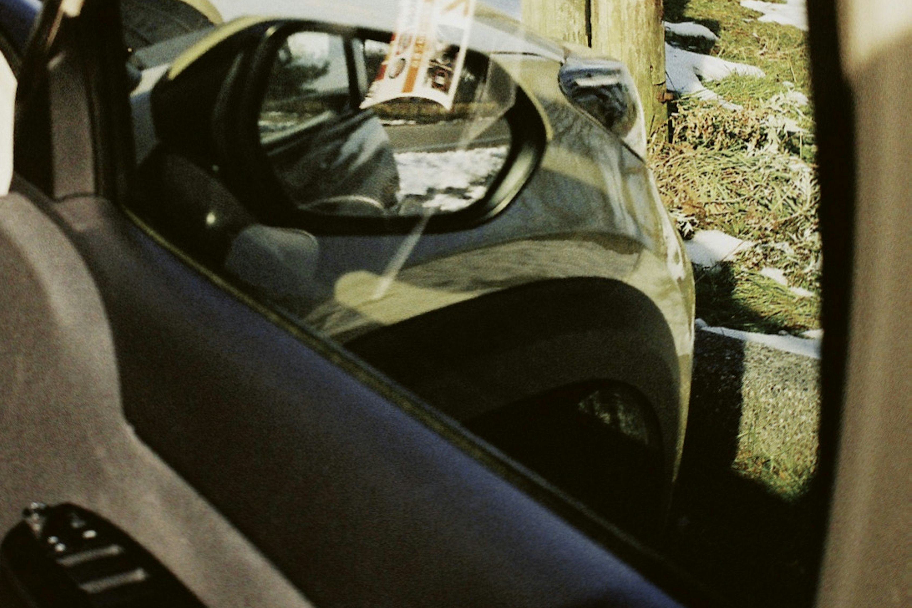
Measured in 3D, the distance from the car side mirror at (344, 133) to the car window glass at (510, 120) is 12.0 cm.
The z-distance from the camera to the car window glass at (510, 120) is 103.9 cm.
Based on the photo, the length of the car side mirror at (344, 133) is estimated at 25.5 cm.
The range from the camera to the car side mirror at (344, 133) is 109.8 cm.
